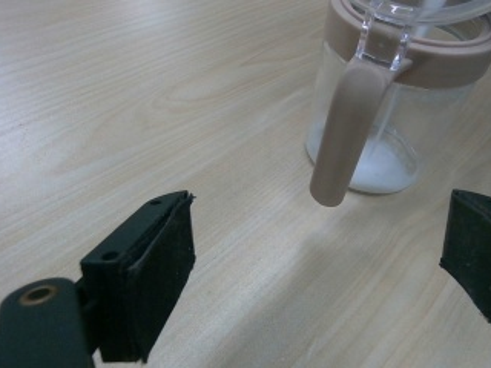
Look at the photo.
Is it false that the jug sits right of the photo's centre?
no
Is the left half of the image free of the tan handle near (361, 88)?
yes
